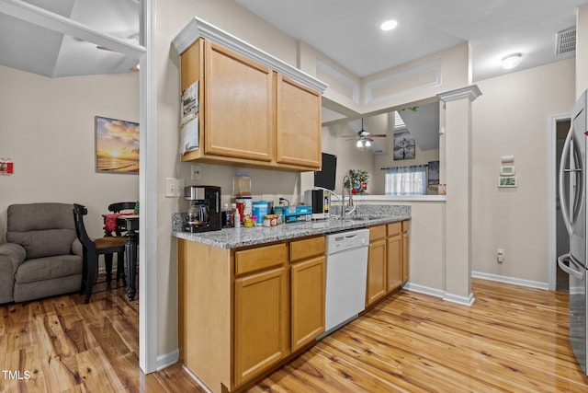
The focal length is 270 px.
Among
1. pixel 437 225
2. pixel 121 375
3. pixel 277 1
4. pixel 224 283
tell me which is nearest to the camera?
pixel 224 283

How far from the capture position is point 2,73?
11.2 ft

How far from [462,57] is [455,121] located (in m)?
0.68

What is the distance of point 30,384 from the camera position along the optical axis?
5.38 feet

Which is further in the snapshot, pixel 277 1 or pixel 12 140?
pixel 12 140

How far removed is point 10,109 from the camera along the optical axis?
3.45 m

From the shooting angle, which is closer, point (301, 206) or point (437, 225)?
point (301, 206)

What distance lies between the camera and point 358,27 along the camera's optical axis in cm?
266

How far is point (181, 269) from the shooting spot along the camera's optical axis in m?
1.85

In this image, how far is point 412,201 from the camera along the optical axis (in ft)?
10.8

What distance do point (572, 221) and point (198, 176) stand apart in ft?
8.93

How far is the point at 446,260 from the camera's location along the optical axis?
3045 mm

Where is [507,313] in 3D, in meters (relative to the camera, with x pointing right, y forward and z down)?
(2.07, 2.66, 1.13)

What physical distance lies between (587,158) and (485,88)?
252 centimetres

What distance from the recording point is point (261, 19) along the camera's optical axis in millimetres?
2521

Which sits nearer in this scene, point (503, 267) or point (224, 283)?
point (224, 283)

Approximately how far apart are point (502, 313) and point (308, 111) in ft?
8.80

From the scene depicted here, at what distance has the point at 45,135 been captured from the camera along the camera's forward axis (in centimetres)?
369

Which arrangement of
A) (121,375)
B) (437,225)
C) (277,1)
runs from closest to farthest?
(121,375) < (277,1) < (437,225)

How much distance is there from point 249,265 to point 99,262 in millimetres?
3698

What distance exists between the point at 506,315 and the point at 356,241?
5.53 ft

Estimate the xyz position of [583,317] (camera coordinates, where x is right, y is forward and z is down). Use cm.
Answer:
(184, 174, 77)

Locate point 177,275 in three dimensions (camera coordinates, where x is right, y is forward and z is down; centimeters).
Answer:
(-80, 190, 55)
